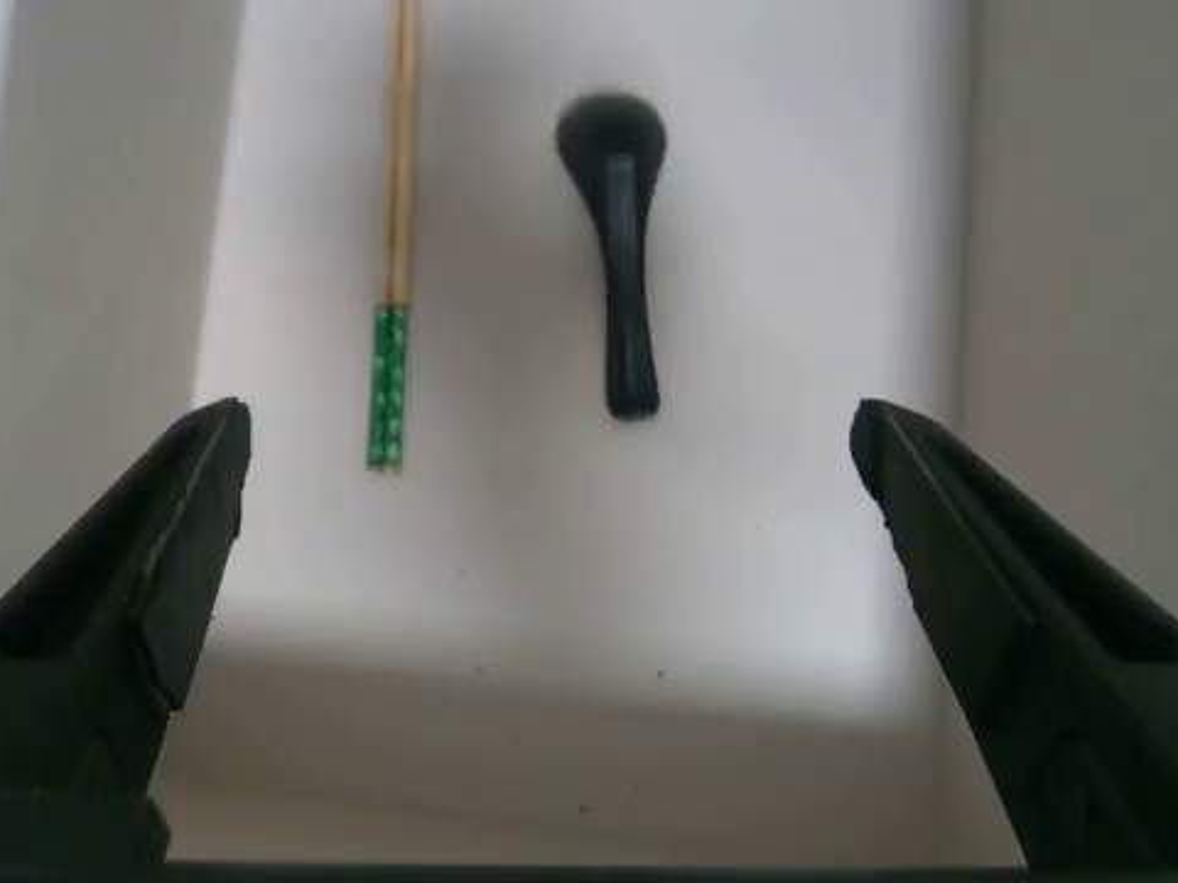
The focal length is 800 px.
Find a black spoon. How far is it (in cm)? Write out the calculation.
Position in the image: (607, 131)
Endpoints: (609, 94), (609, 410)
Apparent size = 410 - 94 = 316 px
True size ~ 13.6 cm
Depth = focal length * true size / apparent size = 800 * 13.6 / 316 = 34.4 cm
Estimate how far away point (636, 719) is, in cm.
33.1
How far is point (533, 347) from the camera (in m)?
0.356
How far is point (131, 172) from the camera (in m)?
0.306
